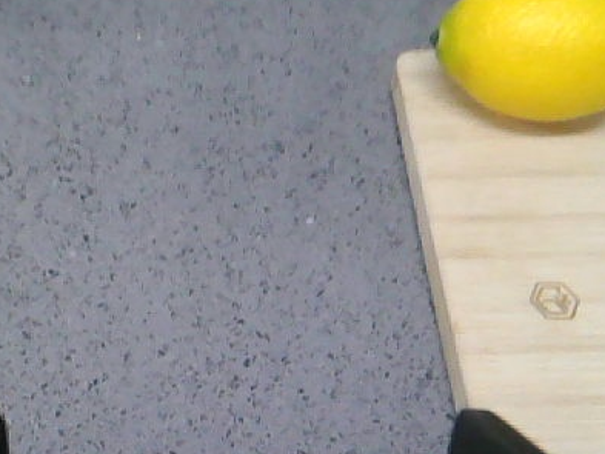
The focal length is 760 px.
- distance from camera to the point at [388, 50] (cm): 39.5
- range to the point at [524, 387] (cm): 27.4
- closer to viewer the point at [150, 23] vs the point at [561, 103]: point at [561, 103]
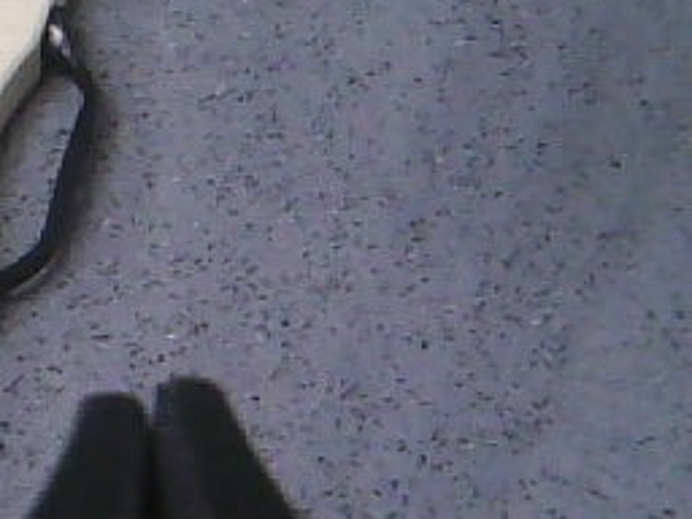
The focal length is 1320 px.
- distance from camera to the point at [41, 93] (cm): 37.6
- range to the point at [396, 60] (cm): 40.0
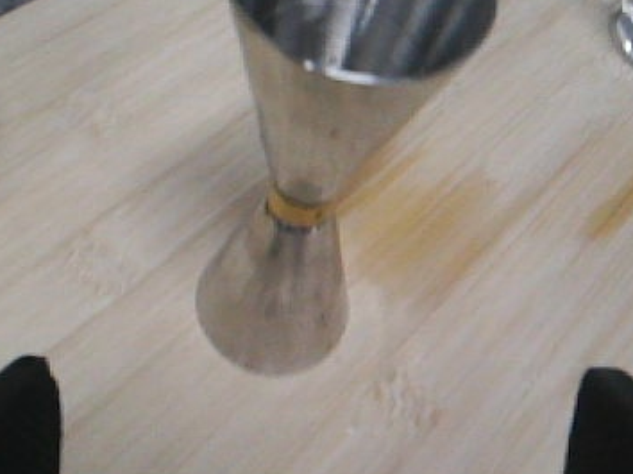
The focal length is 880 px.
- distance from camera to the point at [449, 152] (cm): 28.1
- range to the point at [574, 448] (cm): 11.6
